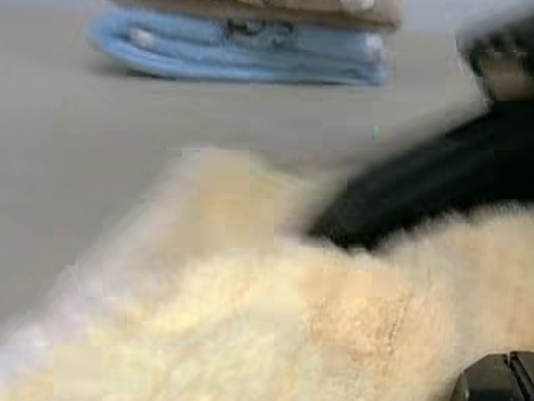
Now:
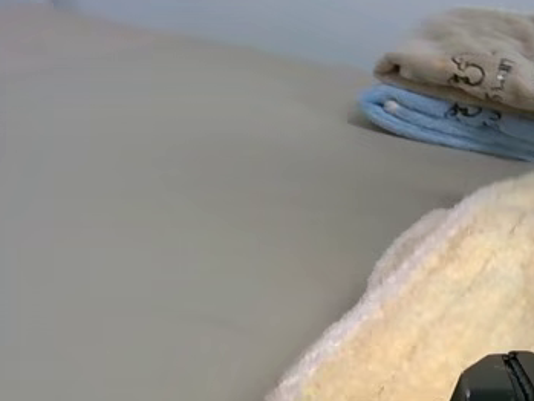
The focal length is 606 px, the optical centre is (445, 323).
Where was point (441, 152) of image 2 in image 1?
[224, 88]
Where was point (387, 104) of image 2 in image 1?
[134, 36]
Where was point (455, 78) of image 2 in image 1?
out of view
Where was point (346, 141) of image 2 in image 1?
[82, 94]
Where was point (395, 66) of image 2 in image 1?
out of view
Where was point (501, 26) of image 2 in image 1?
out of view
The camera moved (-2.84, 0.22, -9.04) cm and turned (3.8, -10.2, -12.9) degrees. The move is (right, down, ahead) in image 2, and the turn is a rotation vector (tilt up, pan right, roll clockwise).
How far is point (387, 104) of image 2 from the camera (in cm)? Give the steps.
Same point in image 1: (134, 36)
Lens distortion: too large to triangulate
Estimated depth ~ 44.1 cm
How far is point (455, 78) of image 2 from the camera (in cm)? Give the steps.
Same point in image 1: out of view, so can't triangulate
Estimated depth ~ 41.7 cm
